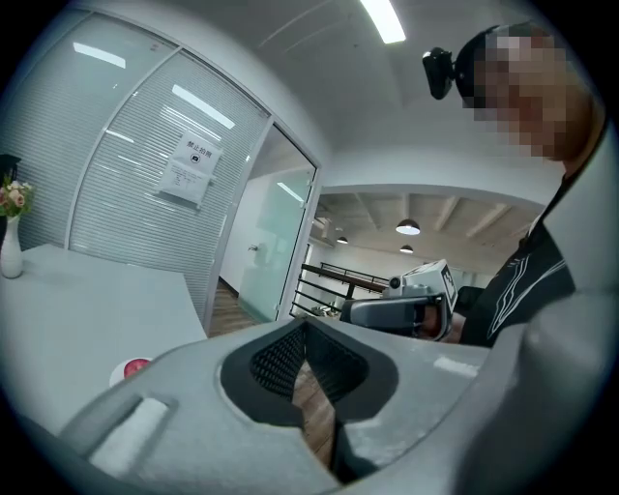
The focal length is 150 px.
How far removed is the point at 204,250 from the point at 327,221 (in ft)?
15.63

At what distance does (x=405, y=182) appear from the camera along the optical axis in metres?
1.51

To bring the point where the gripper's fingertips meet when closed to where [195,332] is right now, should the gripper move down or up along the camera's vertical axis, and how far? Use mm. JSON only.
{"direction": "down", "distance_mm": 241}

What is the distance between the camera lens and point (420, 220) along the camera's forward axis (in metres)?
4.82

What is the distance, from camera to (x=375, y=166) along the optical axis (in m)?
1.76

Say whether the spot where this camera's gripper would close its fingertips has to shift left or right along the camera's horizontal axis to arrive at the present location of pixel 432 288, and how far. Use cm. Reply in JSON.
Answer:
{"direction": "right", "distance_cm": 16.4}

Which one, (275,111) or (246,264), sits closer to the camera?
(275,111)

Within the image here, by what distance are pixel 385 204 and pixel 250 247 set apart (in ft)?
14.71

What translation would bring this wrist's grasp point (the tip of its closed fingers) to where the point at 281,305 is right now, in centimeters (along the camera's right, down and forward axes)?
(-36.5, 74.3, 174.3)

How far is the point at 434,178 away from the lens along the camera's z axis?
1.32 m

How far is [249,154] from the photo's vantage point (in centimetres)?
114.7

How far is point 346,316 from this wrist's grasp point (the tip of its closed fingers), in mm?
46

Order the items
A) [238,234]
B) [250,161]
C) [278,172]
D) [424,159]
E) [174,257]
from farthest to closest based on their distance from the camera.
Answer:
[238,234] > [278,172] > [424,159] > [250,161] > [174,257]

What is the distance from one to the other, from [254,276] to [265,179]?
161.7cm

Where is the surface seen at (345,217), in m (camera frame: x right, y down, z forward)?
(1.596, -1.233, 6.113)

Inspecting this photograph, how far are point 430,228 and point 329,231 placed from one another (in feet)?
13.68

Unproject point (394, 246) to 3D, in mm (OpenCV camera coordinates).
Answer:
(3546, 20, 5560)

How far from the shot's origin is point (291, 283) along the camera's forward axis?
1876mm

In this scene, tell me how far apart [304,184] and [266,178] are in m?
0.71

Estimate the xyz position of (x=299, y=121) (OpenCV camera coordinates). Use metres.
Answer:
(-0.117, -1.568, 1.510)

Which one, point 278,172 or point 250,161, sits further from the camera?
point 278,172

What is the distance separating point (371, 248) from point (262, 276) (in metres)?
5.16

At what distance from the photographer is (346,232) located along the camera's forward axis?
6638mm

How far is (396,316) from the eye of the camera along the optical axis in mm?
129

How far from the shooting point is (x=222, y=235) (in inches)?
43.62

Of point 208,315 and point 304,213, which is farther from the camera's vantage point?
point 304,213

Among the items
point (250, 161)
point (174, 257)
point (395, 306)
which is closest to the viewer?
point (395, 306)
